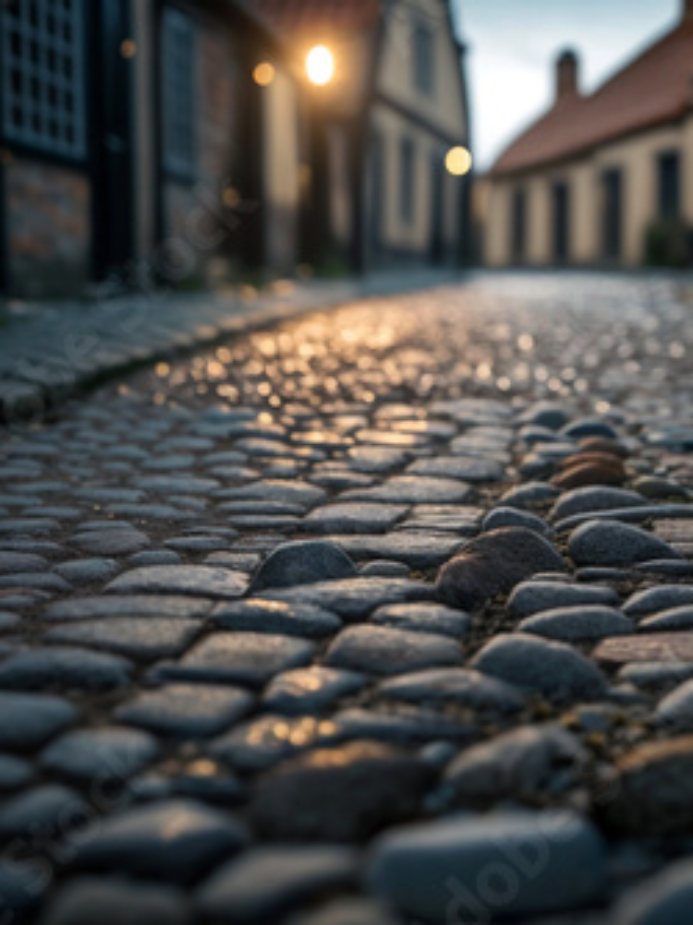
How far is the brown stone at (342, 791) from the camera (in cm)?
131.5
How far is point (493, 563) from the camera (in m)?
2.28
